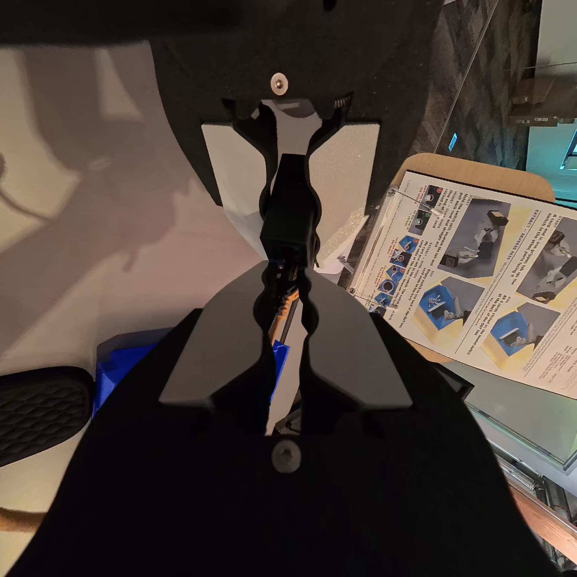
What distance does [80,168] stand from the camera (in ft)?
0.817

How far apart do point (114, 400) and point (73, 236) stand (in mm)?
295

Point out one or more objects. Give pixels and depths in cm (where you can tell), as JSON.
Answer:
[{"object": "orange cord", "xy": [282, 312]}, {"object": "bin", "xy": [125, 362], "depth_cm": 33.1}, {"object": "switch", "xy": [287, 224], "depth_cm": 11.9}]

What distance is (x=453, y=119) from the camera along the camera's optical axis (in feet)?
8.102

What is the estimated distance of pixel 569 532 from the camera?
1893 millimetres

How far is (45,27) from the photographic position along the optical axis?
0.103ft

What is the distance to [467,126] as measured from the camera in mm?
2794

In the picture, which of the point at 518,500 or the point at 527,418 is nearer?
the point at 518,500

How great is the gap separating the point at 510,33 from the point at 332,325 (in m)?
4.345

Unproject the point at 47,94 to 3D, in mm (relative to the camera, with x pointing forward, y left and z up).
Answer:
(215, 214, 172)

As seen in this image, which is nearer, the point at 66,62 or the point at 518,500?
the point at 66,62

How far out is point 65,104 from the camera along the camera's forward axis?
0.224 meters

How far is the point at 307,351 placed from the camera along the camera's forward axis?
76 millimetres

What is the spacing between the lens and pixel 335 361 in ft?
0.240

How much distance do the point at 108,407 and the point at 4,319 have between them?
0.324 metres

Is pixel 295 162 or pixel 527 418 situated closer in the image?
pixel 295 162

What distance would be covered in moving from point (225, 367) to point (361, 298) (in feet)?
1.479

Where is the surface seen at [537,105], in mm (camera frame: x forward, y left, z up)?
(3567, -3664, 2703)
